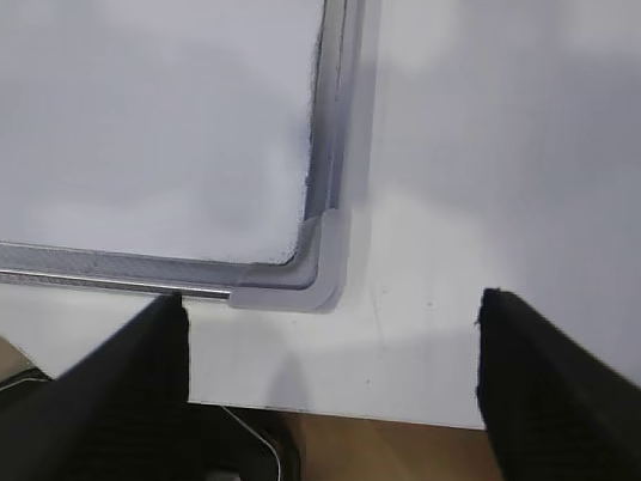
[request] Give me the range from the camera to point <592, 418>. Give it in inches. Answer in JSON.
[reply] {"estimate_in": 3.0}
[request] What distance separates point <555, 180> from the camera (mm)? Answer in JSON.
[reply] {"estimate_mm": 288}
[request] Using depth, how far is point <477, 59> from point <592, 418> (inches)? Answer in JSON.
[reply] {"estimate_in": 10.1}
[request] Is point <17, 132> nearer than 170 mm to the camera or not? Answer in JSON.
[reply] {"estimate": false}
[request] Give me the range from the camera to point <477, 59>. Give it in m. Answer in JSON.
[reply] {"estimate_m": 0.301}
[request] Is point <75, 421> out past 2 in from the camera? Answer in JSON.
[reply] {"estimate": true}
